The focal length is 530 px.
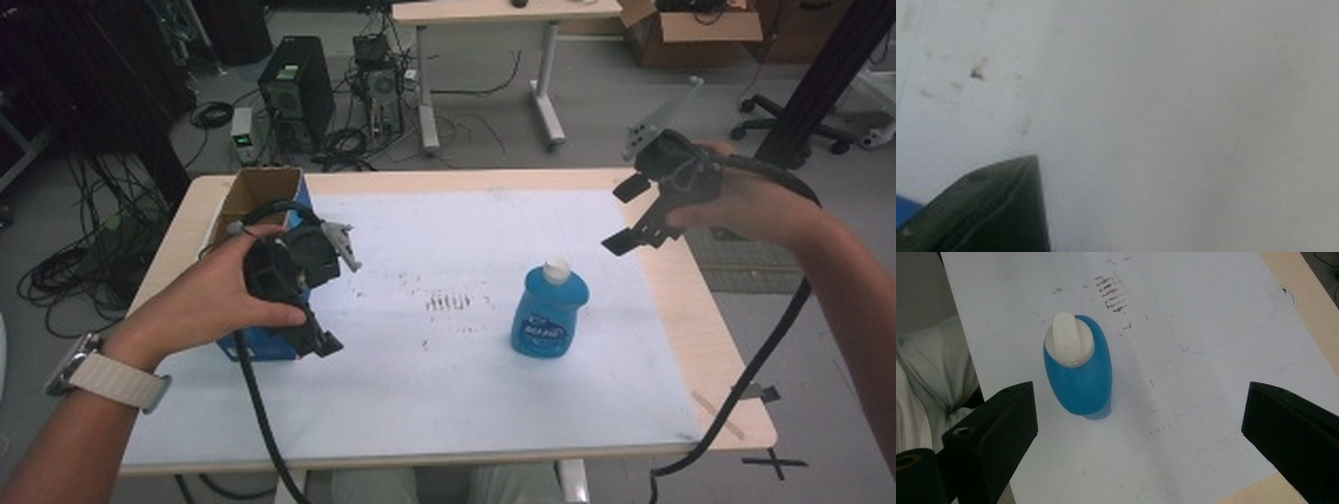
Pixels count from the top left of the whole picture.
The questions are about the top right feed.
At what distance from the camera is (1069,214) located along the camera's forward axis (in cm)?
31.3

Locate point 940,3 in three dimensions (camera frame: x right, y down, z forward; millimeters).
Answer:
(-97, -68, 329)

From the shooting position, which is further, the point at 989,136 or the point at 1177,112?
the point at 989,136

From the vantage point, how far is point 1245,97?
0.29 m

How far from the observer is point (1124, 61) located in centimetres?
30.3

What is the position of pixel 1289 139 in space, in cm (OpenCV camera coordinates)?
(9.5, 0.7, 28.1)

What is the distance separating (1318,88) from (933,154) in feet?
0.74

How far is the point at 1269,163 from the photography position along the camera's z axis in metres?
0.28

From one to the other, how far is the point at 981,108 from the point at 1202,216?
141 millimetres

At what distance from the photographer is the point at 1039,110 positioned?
316mm

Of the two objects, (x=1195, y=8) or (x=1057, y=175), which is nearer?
(x=1195, y=8)

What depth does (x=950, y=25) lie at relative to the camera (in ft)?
1.08

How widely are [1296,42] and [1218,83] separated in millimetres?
48

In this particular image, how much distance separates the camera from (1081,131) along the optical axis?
0.31 meters

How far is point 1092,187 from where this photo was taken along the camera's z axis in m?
0.31

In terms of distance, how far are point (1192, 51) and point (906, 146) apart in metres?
0.18

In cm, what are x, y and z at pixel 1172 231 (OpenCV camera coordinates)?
(3.2, 6.0, 29.9)

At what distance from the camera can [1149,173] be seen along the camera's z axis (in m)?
0.30

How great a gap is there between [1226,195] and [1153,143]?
5.0 centimetres
